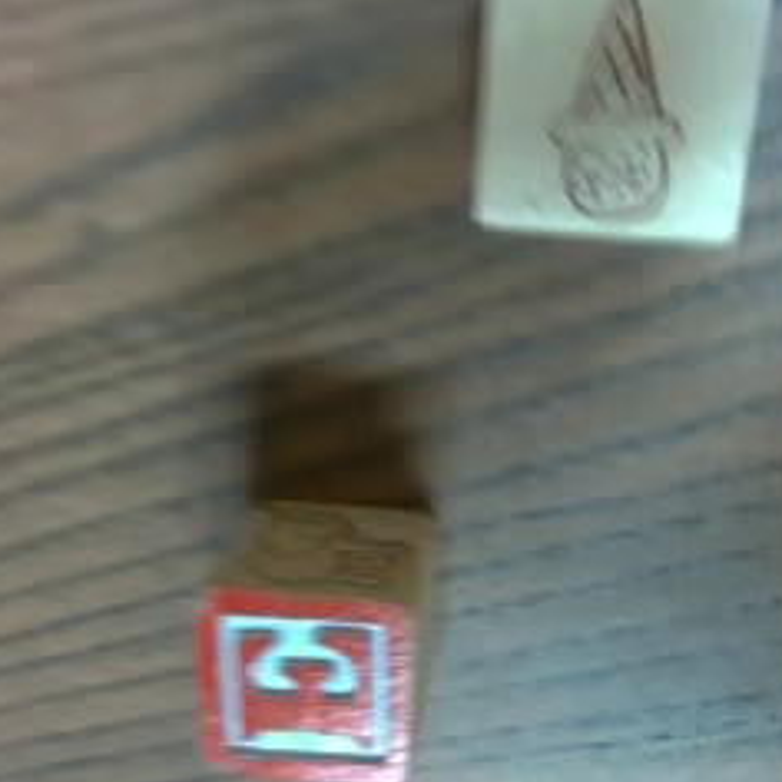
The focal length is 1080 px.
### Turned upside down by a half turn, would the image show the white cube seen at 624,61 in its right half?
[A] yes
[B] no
B

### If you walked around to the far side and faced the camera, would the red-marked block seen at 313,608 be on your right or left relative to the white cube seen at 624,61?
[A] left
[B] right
B

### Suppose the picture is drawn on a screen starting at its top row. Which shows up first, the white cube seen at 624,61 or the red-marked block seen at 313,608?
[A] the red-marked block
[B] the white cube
B

